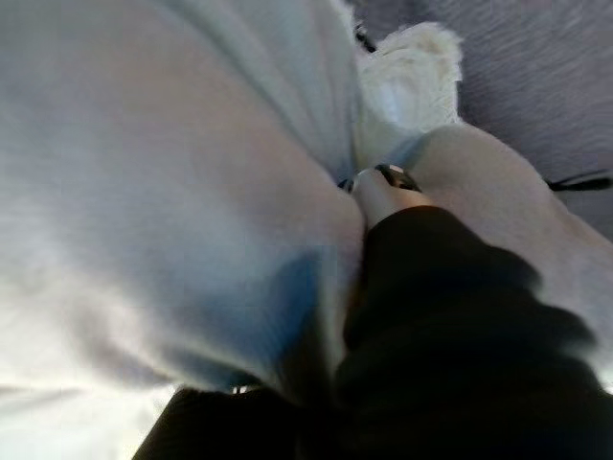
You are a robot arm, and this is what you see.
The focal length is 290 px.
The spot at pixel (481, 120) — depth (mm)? approximately 552 mm
